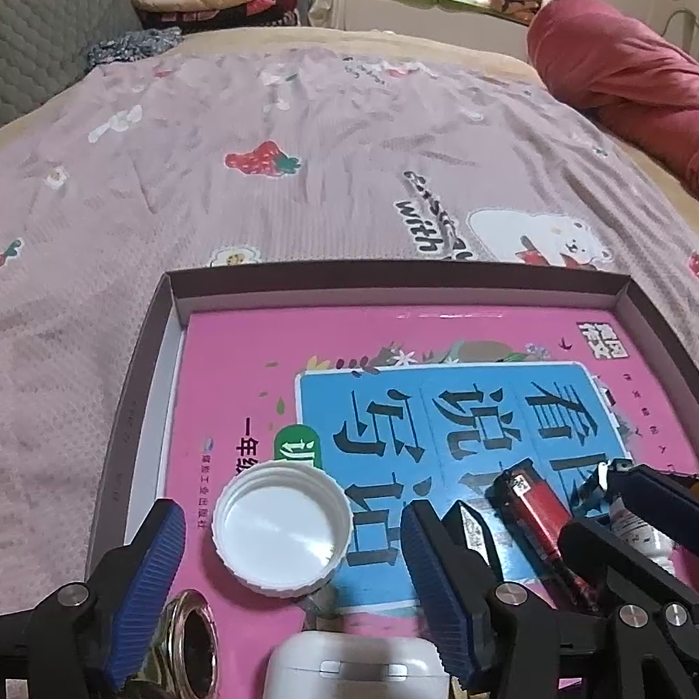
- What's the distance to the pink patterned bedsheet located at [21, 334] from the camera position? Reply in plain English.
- The pink patterned bedsheet located at [21, 334] appears at a camera distance of 22.8 cm.
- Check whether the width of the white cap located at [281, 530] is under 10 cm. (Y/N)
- Y
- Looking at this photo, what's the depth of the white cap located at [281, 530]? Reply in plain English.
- Measured from the camera, the white cap located at [281, 530] is 15.3 cm away.
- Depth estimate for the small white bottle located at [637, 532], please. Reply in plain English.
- The small white bottle located at [637, 532] lies at roughly 13.1 cm from the camera.
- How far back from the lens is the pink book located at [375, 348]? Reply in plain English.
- Seen from the camera, the pink book located at [375, 348] lies at a depth of 22.5 cm.
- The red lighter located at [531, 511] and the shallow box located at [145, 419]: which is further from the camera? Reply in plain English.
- Comparing how far the red lighter located at [531, 511] and the shallow box located at [145, 419] are from the camera, the farther is the shallow box.
